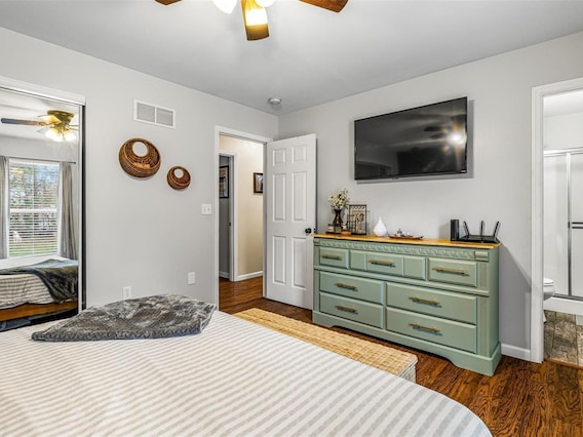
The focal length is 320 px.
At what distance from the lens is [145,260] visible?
306 centimetres

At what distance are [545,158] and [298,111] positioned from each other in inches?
124

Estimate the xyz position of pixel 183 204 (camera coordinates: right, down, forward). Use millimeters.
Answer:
(-1141, -146, 3362)

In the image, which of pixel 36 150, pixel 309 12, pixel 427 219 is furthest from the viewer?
pixel 427 219

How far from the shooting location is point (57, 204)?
8.40 ft

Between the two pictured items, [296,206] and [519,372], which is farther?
[296,206]

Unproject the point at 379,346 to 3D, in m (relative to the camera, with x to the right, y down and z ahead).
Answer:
(0.53, 0.77, 1.90)

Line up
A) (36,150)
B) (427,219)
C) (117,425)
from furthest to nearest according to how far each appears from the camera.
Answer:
(427,219) → (36,150) → (117,425)

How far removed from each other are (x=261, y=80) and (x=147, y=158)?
1.35 meters

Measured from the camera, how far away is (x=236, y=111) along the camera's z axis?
152 inches

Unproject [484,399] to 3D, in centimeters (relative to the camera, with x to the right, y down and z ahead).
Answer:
(123, 115, 199)

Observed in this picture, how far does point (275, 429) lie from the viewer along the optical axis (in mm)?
825

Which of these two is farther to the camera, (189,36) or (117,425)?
(189,36)

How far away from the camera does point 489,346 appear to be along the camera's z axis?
228 cm

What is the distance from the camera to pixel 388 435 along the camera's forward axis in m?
0.81

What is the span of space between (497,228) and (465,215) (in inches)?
10.7

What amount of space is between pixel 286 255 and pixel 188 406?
3132 millimetres

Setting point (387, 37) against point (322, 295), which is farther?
point (322, 295)

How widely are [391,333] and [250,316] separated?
4.21 ft

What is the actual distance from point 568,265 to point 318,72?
3.71 meters

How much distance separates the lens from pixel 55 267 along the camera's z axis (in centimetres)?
255

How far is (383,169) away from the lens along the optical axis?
3.19 meters

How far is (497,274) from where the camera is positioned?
2512 mm
